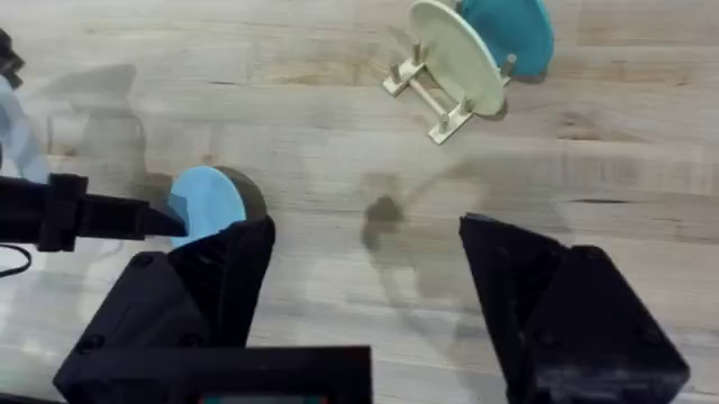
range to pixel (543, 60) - 33.5cm
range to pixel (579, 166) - 39.7cm
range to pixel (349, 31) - 43.1cm
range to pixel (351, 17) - 43.0cm
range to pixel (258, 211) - 44.5cm
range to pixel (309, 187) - 43.7cm
